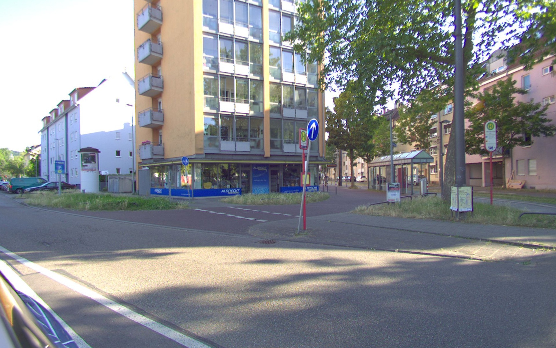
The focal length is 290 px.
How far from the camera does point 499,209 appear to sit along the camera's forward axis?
11.3 metres

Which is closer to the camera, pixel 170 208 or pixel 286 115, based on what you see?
pixel 170 208

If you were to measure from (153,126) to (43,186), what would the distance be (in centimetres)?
1700

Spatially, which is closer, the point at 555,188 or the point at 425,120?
the point at 555,188

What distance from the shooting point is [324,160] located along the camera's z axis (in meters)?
24.3

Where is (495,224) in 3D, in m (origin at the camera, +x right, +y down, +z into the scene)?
(7.19, 1.62, 9.39)

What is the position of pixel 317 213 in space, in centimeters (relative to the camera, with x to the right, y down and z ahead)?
(196, 176, 1303)

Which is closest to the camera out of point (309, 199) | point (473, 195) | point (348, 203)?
point (473, 195)

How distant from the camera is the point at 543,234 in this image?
7690 millimetres

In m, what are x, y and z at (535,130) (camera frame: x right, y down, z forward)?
(23.00, -3.66, 25.43)

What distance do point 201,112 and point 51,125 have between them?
2078 inches

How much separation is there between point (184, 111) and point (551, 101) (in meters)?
32.5

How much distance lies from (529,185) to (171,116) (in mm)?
34344

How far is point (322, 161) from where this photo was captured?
24.3m

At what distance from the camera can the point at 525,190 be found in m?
25.7

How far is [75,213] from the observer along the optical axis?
1408cm

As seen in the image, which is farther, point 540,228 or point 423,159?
point 423,159

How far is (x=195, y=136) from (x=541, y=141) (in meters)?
31.5

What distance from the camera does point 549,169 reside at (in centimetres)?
2657

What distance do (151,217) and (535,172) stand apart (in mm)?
34378

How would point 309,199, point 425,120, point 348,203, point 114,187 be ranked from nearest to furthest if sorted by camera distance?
1. point 348,203
2. point 309,199
3. point 114,187
4. point 425,120

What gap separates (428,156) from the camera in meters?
20.4

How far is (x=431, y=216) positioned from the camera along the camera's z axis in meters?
11.0
